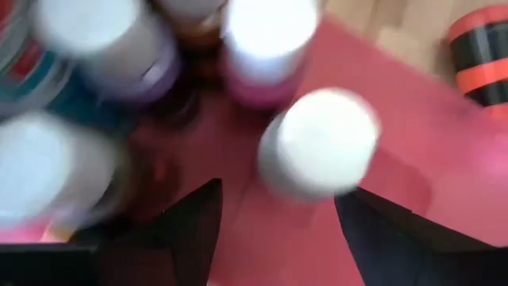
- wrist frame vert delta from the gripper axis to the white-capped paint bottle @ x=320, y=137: 3.5 centimeters up.
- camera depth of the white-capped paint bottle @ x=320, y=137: 6.4 centimeters.
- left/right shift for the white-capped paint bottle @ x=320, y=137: 0.6 centimeters right.
